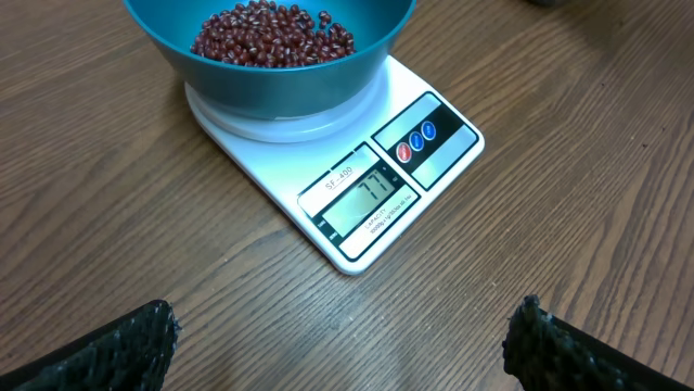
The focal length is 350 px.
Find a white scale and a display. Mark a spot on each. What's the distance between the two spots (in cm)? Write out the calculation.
White scale: at (355, 164), depth ≈ 24.0 cm
Display: at (370, 191), depth ≈ 23.5 cm
Gap in the image plane ≈ 2.1 cm
Depth gap = 24.0 - 23.5 = 0.5 cm
Total distance = √(gap in the image plane² + depth gap²) = √(2.1² + 0.5²) = 2.2 cm
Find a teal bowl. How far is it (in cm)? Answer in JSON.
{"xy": [264, 92], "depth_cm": 18.2}
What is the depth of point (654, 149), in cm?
29.8
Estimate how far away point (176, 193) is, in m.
0.24
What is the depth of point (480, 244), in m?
0.24
